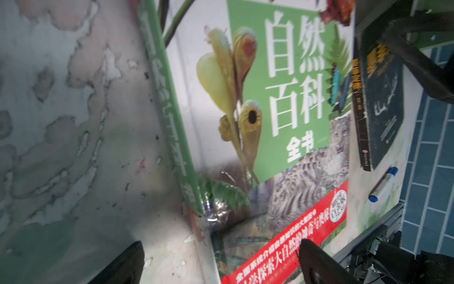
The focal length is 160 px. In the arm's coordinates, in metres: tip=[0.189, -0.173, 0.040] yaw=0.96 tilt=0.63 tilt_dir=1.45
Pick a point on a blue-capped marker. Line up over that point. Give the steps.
Blue-capped marker: pixel (383, 184)
Where the gripper would land: (217, 245)
Offset right in the image ≈ 0.432 m
Offset up in the image ≈ -0.052 m (measured in the arm's xy plane; from this camera angle, the point appears above the landing spot)
Image right, in the arm's axes = (cos(yaw), sin(yaw)) = (cos(0.96), sin(0.96)) = (0.574, 0.819)
Image up, in the arm's axes = (-sin(yaw), cos(yaw)) = (-0.819, 0.574)
Move = offset right × image right + offset up × image up = 0.432 × (0.574, 0.819) + (-0.052) × (-0.819, 0.574) = (0.291, 0.324) m
New position = tip + move = (0.189, -0.173) + (0.291, 0.324) = (0.480, 0.151) m
Distance to move = √(0.291² + 0.324²) = 0.435 m
Lined up before the move (within 0.02 m)? 0.435 ≥ 0.02, so no
